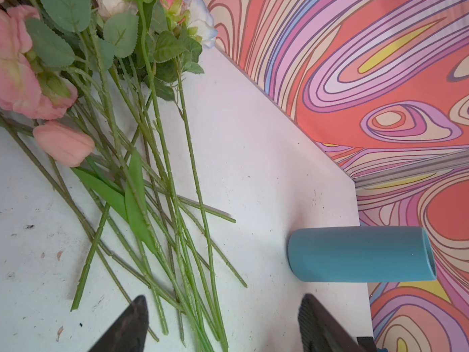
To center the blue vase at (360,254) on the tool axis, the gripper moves 222 mm right and 176 mm down.
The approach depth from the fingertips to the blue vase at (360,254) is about 212 mm.
